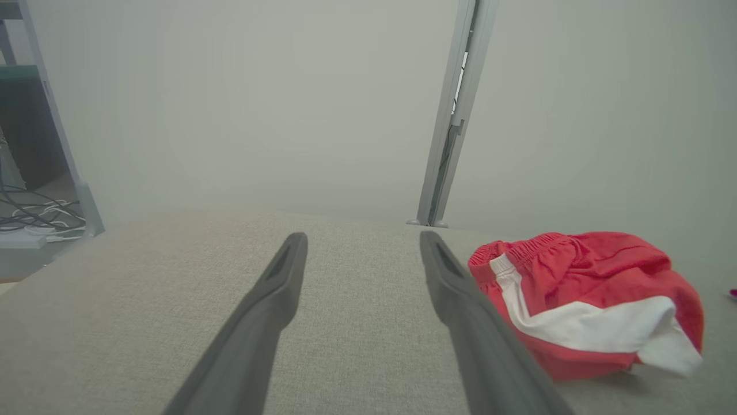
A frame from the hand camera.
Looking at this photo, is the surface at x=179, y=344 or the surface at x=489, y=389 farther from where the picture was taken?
The surface at x=179, y=344.

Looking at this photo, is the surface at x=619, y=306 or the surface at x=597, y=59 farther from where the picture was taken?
The surface at x=597, y=59.

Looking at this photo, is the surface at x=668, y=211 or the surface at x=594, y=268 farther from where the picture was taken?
The surface at x=668, y=211.

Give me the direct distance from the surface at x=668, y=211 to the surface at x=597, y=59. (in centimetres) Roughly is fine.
43 cm.

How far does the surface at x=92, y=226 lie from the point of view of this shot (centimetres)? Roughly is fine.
81 cm.

